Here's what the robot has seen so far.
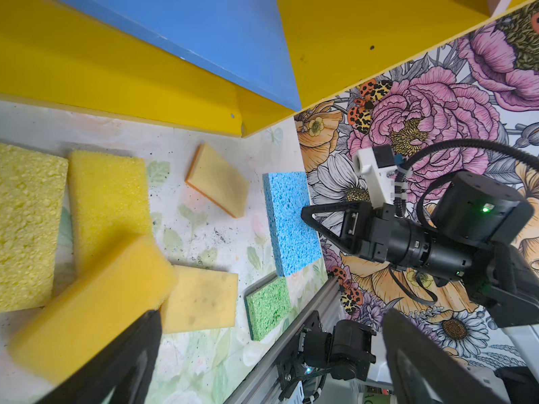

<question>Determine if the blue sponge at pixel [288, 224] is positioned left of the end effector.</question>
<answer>Nope.</answer>
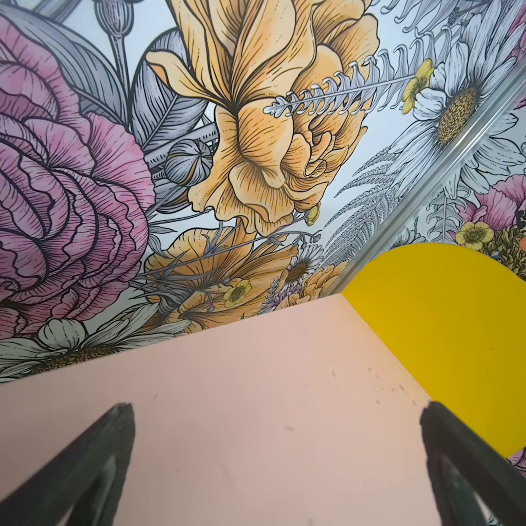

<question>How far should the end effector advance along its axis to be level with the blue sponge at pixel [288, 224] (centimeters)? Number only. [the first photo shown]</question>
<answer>18.2</answer>
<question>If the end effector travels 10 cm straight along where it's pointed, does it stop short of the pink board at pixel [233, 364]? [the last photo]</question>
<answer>Nope.</answer>
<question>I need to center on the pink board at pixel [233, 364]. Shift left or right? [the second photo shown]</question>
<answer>left</answer>
